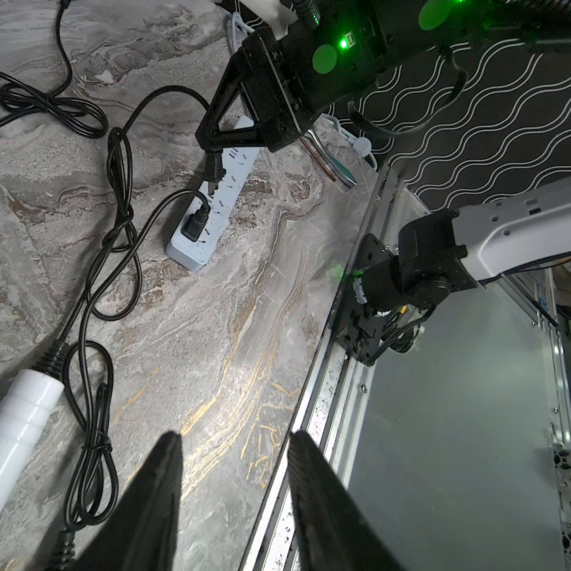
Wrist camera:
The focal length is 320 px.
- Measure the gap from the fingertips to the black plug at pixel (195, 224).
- 25.3 cm.
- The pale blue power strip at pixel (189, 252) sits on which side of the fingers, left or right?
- Should be left.
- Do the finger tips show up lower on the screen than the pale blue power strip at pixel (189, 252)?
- Yes.
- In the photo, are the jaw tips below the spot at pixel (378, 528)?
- No.
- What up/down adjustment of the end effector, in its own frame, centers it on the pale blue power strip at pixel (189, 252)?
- Move 4.6 cm down.
